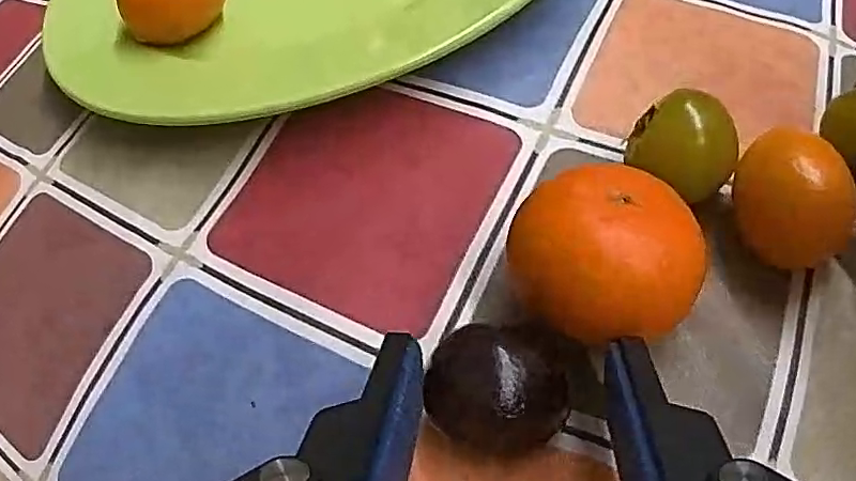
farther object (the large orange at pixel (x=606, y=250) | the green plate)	green plate
